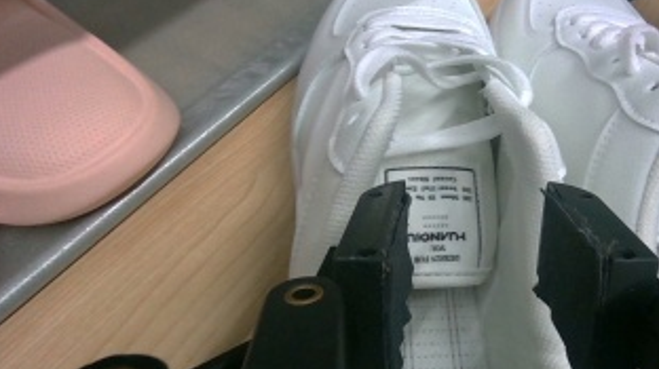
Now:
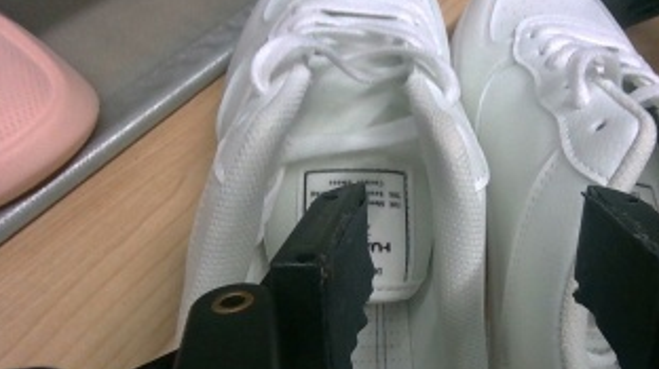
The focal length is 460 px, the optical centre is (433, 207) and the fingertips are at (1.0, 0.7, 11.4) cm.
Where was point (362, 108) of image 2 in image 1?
[433, 112]
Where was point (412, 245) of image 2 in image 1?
[484, 235]
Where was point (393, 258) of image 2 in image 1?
[468, 246]
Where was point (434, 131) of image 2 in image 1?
[522, 128]
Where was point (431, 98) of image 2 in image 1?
[513, 99]
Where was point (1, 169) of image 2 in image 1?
[99, 176]
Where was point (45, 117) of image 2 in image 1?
[139, 127]
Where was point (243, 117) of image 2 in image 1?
[353, 117]
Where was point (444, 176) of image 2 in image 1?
[532, 166]
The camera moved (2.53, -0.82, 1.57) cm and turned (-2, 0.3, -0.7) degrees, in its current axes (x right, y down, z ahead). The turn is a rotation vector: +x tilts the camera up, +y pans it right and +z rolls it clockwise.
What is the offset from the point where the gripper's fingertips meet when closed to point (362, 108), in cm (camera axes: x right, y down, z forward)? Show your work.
In image 1: (433, 112)
Lens distortion: small
Without the rotation = (433, 112) rotated by (2, -0.3, 0.7) degrees = (432, 95)
Shift in x = 432 - 362 = 70 px
Pixels from centre = 432 - 433 = -1 px
Depth = (focal length * move right - pixels from centre * move ahead) / shift = (460 * 2.53 - (-1) * 1.57) / 70 = (1163.8 - (-1.57)) / 70 = 1165.37 / 70 = 16.6 cm
Right of the camera = (x - centre x) * depth / focal length = (362 - 433) * 16.6 / 460 = -2.6 cm
Down from the camera = (y - centre y) * depth / focal length = (108 - 207) * 16.6 / 460 = -3.6 cm
Offset = (right, down, depth) - fingertips = (-2.6, -3.6, 16.6) - (1.0, 0.7, 11.4) = (-3.6, -4.3, 5.2) cm
Would closing now pinch that exact spot? no
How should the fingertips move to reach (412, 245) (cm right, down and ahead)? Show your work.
In image 1: (484, 235)
Lens distortion: small
Without the rotation = (484, 235) rotated by (2, -0.3, 0.7) degrees = (481, 220)
Shift in x = 481 - 412 = 69 px
Pixels from centre = 481 - 433 = 48 px
Depth = (focal length * move right - pixels from centre * move ahead) / shift = (460 * 2.53 - 48 * 1.57) / 69 = (1163.8 - 75.36) / 69 = 1088.44 / 69 = 15.8 cm
Right of the camera = (x - centre x) * depth / focal length = (412 - 433) * 15.8 / 460 = -0.7 cm
Down from the camera = (y - centre y) * depth / focal length = (245 - 207) * 15.8 / 460 = 1.3 cm
Offset = (right, down, depth) - fingertips = (-0.7, 1.3, 15.8) - (1.0, 0.7, 11.4) = (-1.7, 0.6, 4.4) cm
Would closing now pinch that exact spot? no
